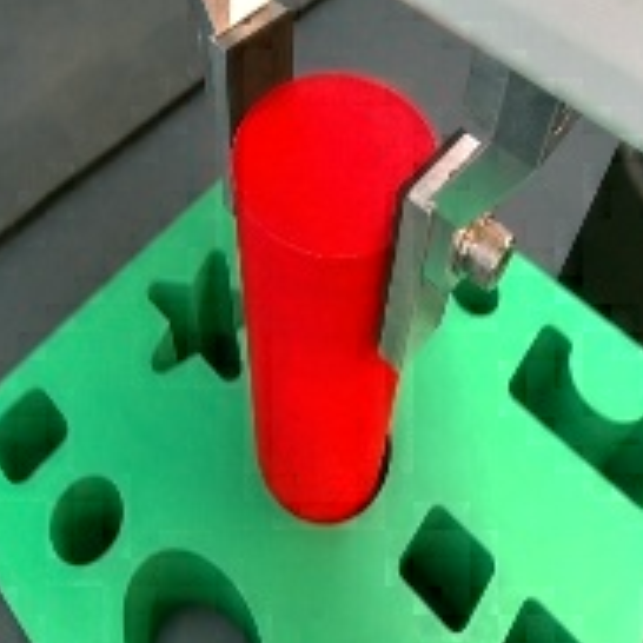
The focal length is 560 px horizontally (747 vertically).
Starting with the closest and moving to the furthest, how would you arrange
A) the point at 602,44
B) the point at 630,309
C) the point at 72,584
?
the point at 602,44 → the point at 72,584 → the point at 630,309

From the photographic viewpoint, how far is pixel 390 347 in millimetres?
133

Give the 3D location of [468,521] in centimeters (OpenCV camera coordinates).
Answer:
(5.3, 5.4, 20.1)

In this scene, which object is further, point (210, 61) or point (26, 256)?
point (26, 256)

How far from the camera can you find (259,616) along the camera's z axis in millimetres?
180

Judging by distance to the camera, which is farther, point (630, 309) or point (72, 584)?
point (630, 309)

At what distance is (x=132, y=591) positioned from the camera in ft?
0.612

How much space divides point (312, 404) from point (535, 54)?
0.309 ft

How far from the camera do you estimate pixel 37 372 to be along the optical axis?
22.0 cm

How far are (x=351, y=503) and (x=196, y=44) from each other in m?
0.304

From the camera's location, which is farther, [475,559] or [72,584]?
[475,559]

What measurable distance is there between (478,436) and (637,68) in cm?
16.4

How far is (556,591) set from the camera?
190mm

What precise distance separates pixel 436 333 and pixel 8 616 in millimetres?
203

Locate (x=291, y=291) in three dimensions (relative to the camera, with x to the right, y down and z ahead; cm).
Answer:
(-0.7, -0.5, 12.6)

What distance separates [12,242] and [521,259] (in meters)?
0.283

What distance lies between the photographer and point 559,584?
191 mm

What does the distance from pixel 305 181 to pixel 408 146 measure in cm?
2.6

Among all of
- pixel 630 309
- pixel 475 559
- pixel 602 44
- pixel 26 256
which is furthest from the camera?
pixel 26 256

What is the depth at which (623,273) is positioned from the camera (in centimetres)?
28.5

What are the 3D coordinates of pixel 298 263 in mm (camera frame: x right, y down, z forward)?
(-5, -9, 120)

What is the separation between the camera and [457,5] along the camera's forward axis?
7.5 cm

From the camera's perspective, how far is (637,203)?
0.879 feet
